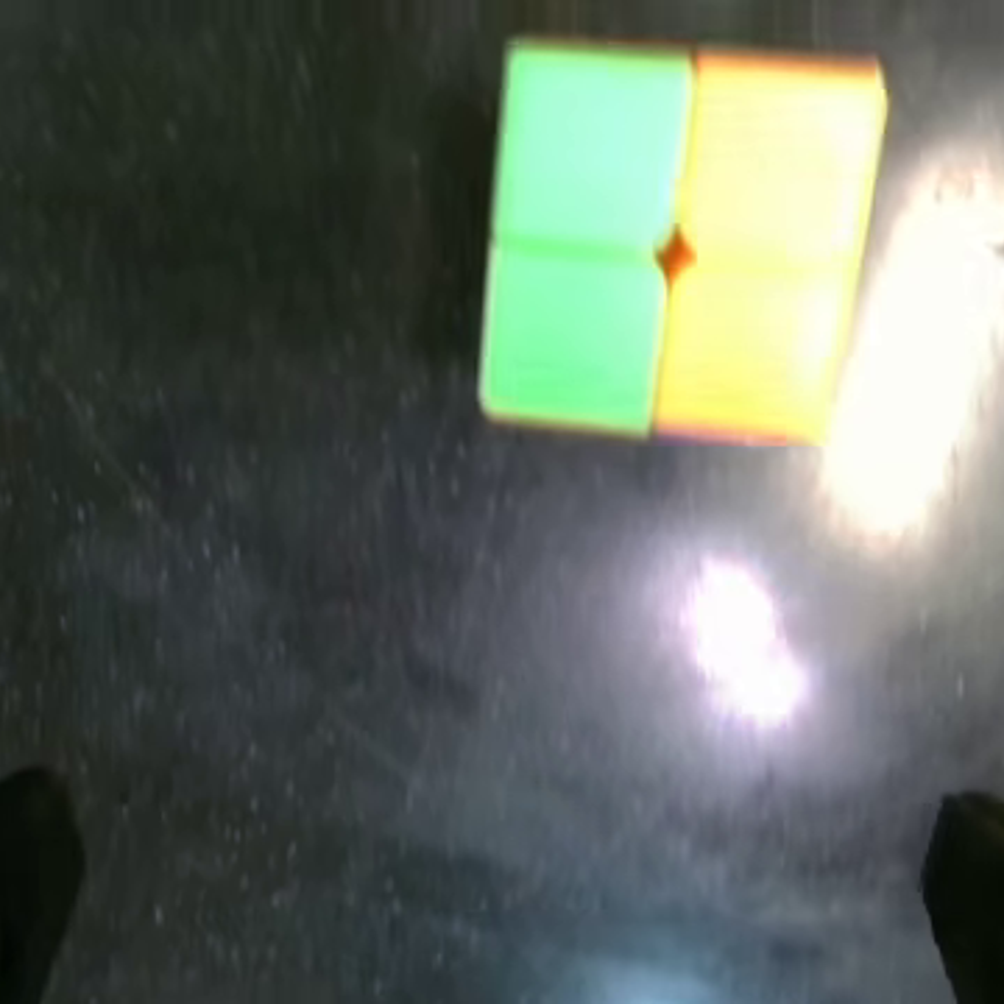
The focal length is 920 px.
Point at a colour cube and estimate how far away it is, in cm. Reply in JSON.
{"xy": [690, 154], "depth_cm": 12.7}
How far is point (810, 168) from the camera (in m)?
0.126
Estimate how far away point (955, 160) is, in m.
0.170
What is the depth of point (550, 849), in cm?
21.6
